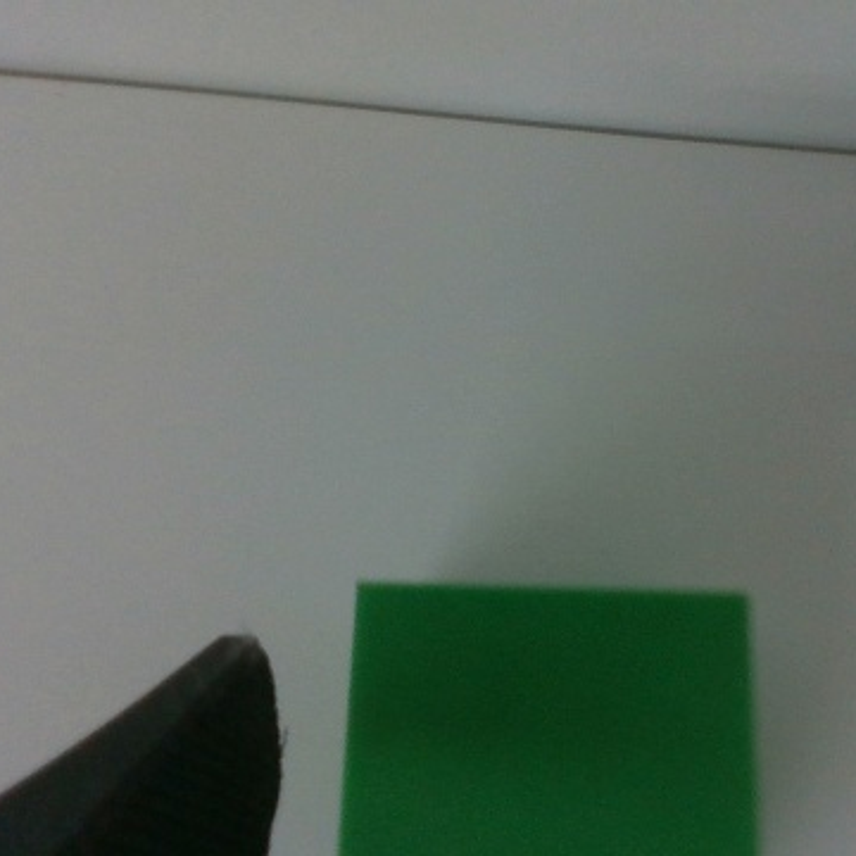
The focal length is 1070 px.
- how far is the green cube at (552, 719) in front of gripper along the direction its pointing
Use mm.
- 33 mm.
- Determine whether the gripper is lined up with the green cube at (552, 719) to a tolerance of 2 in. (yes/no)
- Yes.
